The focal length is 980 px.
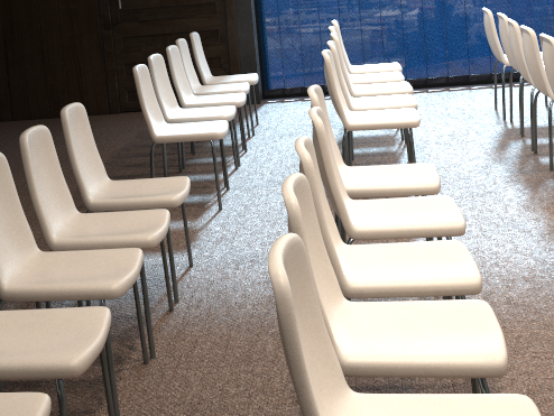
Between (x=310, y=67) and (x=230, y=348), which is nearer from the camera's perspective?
(x=230, y=348)

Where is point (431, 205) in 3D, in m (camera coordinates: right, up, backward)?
(0.61, 0.02, -4.08)

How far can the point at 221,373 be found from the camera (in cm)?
378

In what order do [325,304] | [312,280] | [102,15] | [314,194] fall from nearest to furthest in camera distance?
[312,280] → [325,304] → [314,194] → [102,15]

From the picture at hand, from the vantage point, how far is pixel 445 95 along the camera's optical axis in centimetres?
963

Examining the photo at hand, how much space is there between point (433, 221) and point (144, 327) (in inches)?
51.7

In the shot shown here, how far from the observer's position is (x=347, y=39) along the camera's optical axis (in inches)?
395

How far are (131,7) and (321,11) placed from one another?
1.94m

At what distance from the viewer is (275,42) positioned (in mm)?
10091

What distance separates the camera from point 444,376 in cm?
263

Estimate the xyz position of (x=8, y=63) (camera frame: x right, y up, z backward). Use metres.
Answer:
(-2.83, 1.50, -10.10)

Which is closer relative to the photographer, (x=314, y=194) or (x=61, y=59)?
(x=314, y=194)

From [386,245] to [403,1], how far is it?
265 inches

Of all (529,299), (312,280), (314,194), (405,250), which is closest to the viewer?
(312,280)

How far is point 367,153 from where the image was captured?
736 centimetres

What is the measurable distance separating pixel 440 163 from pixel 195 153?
1992 millimetres

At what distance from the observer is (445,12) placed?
9.88 m

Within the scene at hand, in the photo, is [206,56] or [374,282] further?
[206,56]

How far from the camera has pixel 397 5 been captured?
9.91 m

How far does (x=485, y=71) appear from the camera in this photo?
1003 cm

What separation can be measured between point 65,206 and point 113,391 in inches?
43.2

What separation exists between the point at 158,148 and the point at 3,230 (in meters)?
4.58

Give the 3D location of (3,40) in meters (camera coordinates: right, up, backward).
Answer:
(-2.87, 1.74, -10.03)
